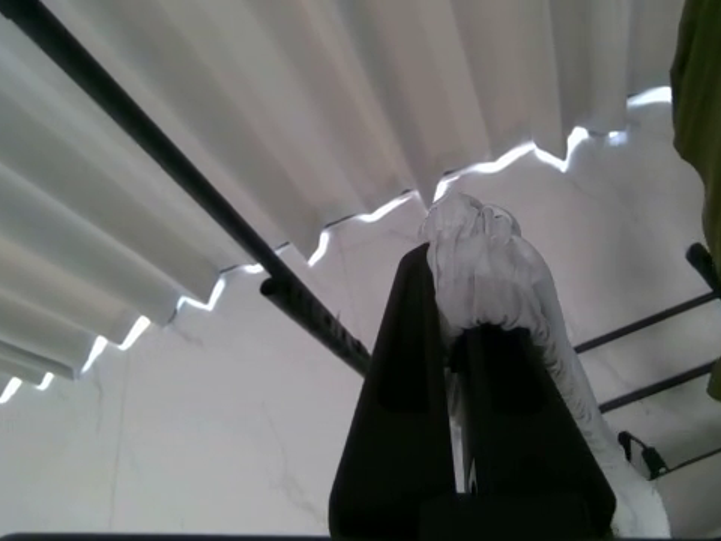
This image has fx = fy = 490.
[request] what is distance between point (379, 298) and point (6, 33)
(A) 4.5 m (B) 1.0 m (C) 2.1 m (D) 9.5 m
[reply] B
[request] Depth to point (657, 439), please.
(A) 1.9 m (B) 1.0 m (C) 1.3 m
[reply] B
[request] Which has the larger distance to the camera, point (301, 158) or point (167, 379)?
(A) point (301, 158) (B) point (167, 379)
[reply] B
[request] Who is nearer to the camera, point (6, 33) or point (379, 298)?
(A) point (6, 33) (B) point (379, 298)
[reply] A
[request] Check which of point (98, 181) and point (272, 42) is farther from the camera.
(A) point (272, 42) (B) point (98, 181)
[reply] B
